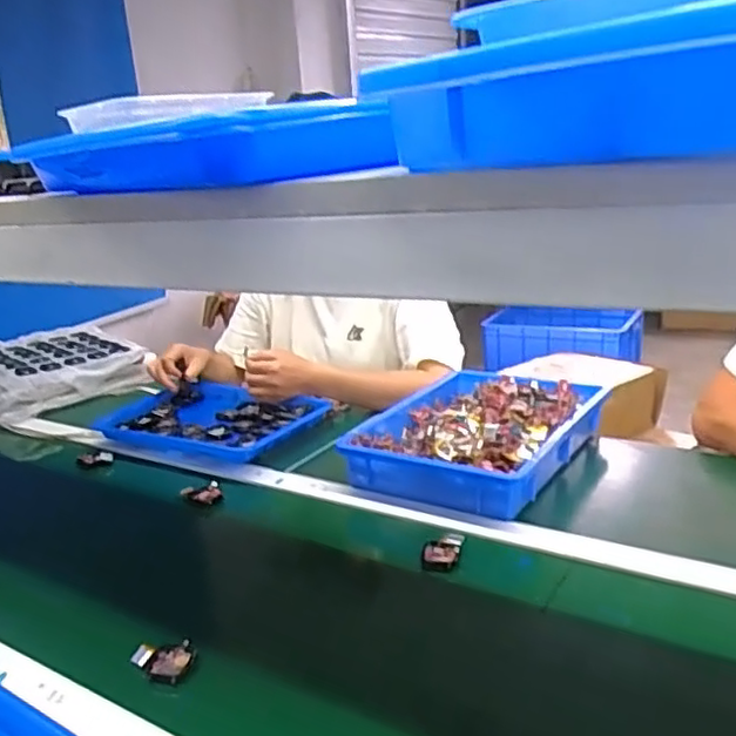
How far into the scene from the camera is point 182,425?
43.44 inches

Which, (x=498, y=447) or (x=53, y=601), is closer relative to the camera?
(x=53, y=601)

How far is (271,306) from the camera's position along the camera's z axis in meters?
1.370

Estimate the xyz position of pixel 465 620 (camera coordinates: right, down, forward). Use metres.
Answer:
(0.156, 0.414, 1.236)

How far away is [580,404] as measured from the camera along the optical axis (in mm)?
1005

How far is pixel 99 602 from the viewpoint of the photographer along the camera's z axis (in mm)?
822

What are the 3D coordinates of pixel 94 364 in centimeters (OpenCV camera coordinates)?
(-50.1, -0.6, 132.4)

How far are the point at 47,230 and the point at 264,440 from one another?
1.932ft

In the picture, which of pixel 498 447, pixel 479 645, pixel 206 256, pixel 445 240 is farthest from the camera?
pixel 479 645

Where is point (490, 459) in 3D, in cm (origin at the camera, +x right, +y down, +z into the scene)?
(13.7, 10.7, 88.1)

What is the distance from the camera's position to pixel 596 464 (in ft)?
3.475

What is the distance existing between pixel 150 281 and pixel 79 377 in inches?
36.76

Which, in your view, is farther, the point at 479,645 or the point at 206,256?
the point at 479,645

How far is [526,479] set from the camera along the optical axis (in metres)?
0.848

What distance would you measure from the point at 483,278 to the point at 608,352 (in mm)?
2487

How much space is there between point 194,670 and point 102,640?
8.70 inches

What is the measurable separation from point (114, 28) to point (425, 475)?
1.769 meters

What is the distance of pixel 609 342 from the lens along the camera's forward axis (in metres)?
2.721

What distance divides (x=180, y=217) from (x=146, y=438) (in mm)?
744

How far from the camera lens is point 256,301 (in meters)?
1.371

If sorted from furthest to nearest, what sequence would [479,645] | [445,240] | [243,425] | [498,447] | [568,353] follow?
[568,353], [479,645], [243,425], [498,447], [445,240]

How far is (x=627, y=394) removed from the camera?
2522 mm
